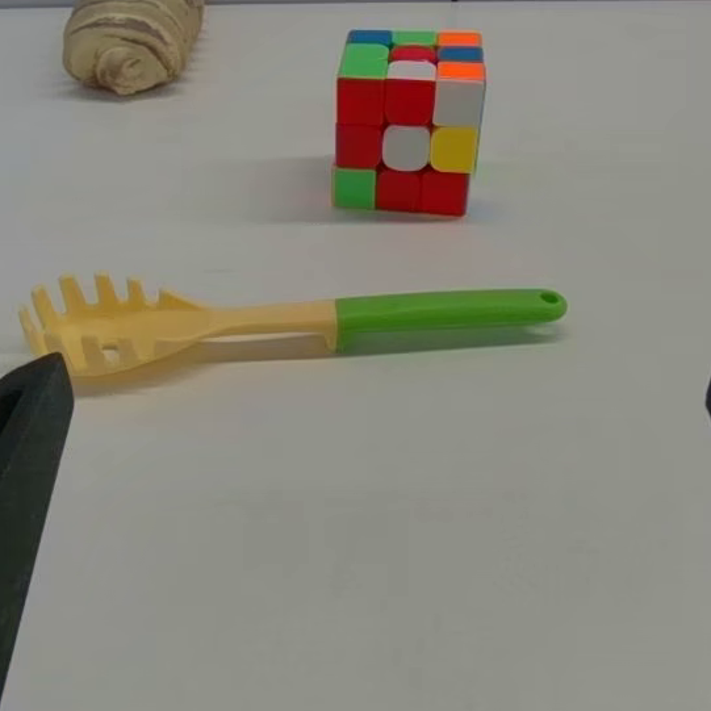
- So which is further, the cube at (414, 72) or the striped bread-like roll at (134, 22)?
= striped bread-like roll
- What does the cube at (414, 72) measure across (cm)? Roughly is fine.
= 5
